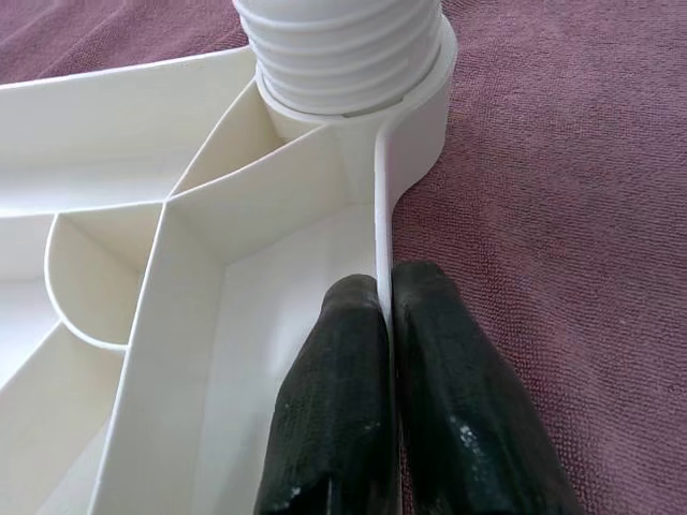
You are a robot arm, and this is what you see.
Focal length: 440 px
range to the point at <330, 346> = 65 mm
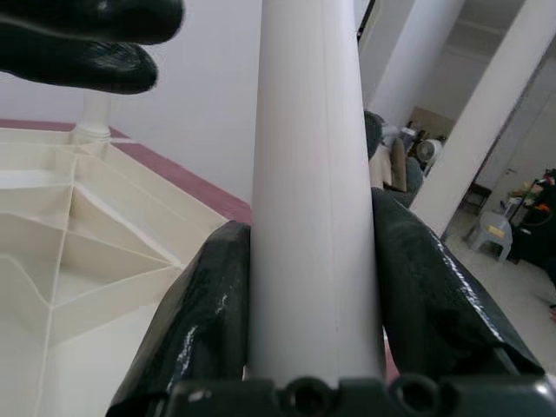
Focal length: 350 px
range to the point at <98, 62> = 111 mm
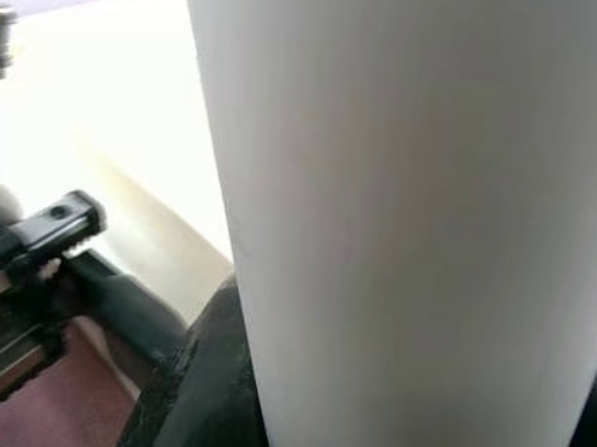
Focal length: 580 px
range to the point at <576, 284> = 58 mm
